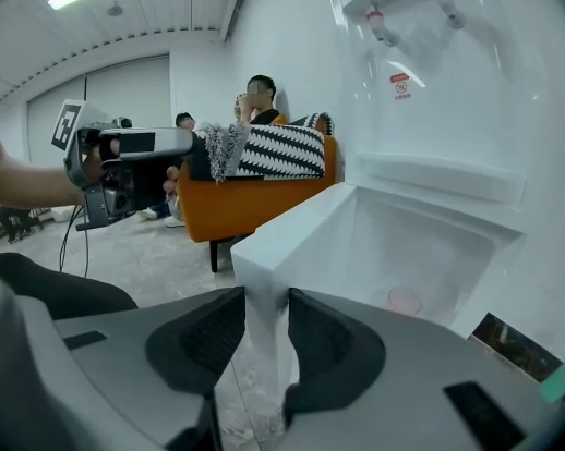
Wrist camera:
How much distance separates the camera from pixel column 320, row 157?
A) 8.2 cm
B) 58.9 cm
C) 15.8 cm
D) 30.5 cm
B

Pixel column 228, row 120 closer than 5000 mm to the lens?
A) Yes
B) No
A

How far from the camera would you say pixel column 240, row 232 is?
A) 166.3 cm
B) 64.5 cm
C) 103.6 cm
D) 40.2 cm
B

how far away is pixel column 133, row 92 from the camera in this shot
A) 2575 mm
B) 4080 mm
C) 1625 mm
C

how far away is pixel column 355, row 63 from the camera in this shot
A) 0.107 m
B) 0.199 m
B

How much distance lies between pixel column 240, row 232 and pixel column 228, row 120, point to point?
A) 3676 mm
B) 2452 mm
B

